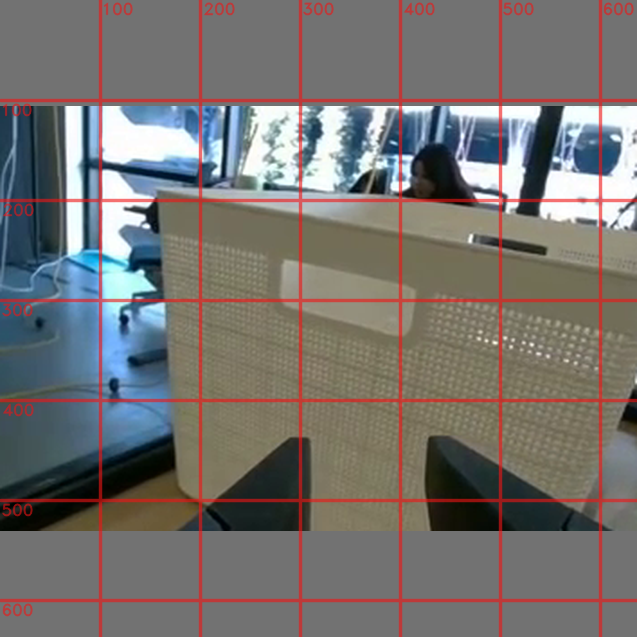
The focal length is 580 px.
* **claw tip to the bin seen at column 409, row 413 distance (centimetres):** 17.6
